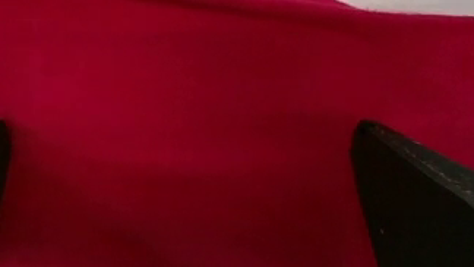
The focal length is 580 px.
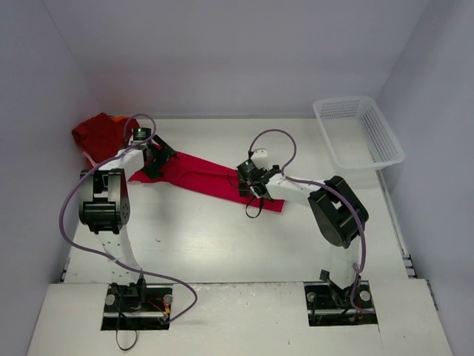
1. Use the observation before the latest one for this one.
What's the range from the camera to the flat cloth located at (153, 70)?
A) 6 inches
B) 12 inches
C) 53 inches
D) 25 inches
A)
